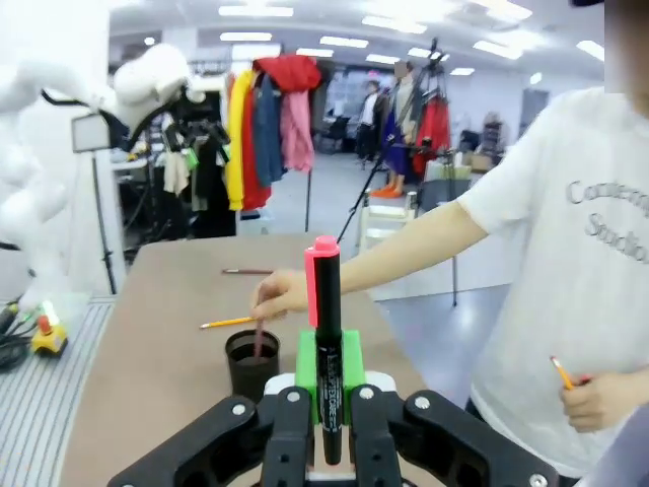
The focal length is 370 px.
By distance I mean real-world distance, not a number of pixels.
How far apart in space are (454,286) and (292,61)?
6.052 feet

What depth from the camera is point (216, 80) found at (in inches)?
25.95

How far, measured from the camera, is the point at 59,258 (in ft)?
2.727

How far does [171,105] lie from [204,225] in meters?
1.549

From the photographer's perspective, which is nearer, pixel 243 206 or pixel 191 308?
pixel 191 308

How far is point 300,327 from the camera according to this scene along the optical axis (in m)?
0.745

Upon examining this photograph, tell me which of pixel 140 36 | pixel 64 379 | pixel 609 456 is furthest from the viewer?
pixel 140 36

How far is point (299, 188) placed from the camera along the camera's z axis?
16.166 ft

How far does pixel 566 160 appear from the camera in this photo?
1.434ft

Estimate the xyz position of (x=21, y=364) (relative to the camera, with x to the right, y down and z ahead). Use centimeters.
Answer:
(-78.0, 28.0, 69.1)

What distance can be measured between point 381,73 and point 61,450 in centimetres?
621.9

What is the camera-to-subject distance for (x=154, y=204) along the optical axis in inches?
118.96

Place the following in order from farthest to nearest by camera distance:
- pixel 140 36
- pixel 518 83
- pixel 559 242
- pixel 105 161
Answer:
pixel 518 83 → pixel 140 36 → pixel 105 161 → pixel 559 242

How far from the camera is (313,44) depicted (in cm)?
548.2

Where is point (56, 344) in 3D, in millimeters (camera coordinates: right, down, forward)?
(-676, 222, 740)

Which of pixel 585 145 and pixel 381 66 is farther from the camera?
pixel 381 66

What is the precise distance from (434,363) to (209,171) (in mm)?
1694

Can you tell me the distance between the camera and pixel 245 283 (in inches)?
35.07

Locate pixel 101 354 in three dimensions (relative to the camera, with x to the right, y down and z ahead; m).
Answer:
(-0.434, 0.192, 0.613)

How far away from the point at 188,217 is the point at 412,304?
2034 millimetres

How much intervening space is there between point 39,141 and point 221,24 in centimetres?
516.5

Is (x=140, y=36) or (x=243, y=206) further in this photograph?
(x=140, y=36)

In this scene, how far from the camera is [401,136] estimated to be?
14.318 ft
